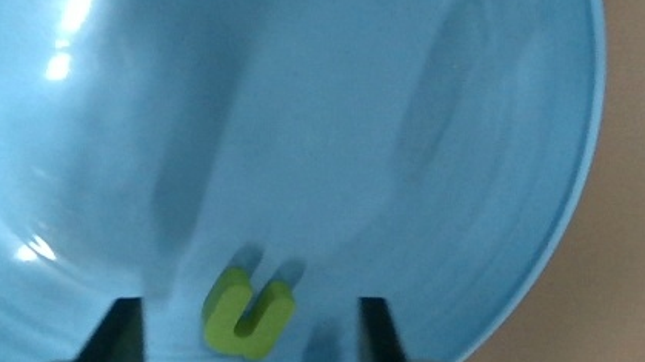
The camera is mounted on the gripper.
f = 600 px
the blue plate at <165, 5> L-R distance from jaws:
1.9 centimetres left
